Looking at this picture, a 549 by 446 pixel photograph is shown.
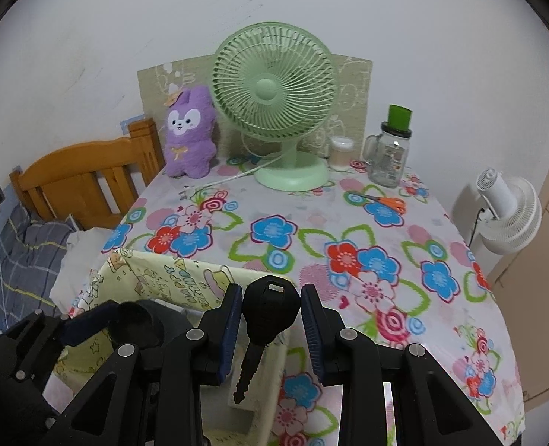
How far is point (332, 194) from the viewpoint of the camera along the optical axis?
1.493ft

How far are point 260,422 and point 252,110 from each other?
0.384 m

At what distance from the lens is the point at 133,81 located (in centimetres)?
44.3

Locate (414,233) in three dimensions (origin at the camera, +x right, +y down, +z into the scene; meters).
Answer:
(0.257, 0.018, 0.364)

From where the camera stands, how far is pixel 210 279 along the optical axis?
20.1 cm

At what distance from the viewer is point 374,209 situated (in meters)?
0.420

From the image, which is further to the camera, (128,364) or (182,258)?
(182,258)

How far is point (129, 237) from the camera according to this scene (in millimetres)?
364

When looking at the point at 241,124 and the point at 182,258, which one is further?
the point at 241,124

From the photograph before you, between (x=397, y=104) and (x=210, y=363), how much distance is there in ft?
2.136

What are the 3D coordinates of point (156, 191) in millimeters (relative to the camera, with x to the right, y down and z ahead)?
(-273, -76, 481)

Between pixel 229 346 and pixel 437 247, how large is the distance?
1.335ft

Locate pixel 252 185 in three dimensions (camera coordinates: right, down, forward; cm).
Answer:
(-4.6, -8.0, 48.5)

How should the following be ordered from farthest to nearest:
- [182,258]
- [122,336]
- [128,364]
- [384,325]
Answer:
[384,325] → [182,258] → [122,336] → [128,364]

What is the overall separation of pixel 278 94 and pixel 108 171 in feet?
1.960

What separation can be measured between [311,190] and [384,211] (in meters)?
0.154

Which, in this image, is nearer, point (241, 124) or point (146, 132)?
point (241, 124)

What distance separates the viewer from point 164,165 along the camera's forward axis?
59.7cm

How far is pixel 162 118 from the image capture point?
1.714 ft

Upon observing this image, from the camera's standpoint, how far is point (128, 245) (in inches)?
13.73

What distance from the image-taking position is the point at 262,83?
294 millimetres

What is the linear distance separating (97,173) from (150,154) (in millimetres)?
278

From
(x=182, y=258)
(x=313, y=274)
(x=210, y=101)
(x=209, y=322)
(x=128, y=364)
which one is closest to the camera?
(x=128, y=364)
